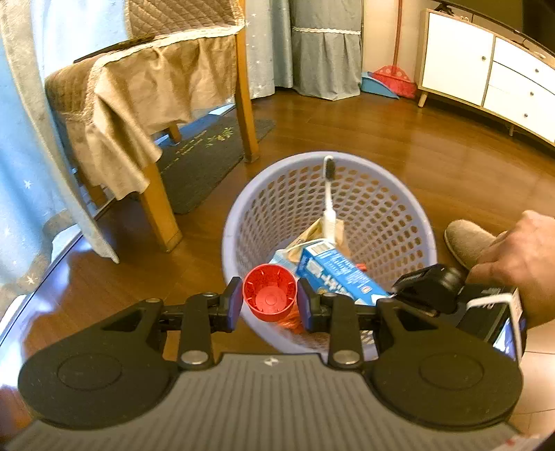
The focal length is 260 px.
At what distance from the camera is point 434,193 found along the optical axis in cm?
63.8

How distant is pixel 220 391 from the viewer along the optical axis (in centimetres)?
4.7

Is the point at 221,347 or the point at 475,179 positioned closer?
the point at 221,347

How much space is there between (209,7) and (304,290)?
691 millimetres

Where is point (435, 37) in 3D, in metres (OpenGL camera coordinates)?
(0.790, 0.897, -0.800)

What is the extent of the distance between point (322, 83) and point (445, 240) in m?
0.954

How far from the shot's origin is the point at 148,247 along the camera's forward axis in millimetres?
553

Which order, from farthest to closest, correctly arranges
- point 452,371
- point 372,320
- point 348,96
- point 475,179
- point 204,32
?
point 348,96 → point 475,179 → point 204,32 → point 372,320 → point 452,371

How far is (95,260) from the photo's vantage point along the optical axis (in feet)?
1.723

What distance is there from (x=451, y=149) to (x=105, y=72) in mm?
1117

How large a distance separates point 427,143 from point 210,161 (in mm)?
827

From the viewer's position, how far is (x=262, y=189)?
329 mm

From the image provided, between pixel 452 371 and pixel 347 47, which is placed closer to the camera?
pixel 452 371

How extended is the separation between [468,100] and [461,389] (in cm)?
150.6

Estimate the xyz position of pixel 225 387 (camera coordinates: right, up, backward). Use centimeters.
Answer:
(-1.1, -3.8, -4.9)

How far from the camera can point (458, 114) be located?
3.636 ft

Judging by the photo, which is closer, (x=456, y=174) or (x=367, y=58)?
(x=456, y=174)

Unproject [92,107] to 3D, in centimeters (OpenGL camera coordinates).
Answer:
(-24.5, 15.4, -25.4)

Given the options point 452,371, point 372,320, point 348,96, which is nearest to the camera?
point 452,371

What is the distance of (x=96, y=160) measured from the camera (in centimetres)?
32.7

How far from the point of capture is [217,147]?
839 mm

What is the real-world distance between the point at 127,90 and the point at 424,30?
1314mm

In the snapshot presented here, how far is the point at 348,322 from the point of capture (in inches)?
3.04
